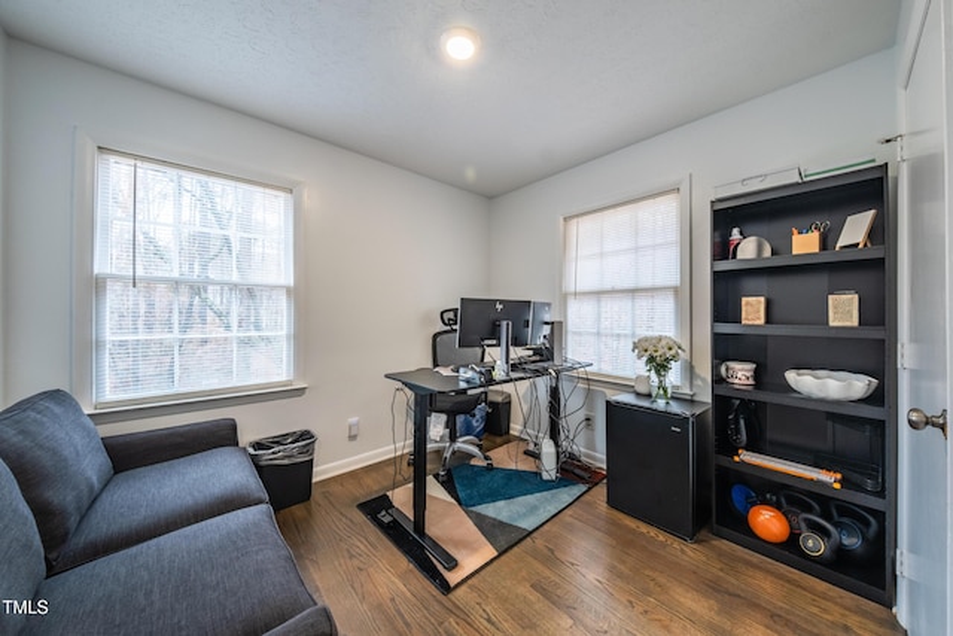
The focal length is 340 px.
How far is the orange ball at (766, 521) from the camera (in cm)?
184.4
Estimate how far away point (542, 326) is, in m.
2.645
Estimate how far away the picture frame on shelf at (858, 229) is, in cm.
168.2
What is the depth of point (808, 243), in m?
1.816
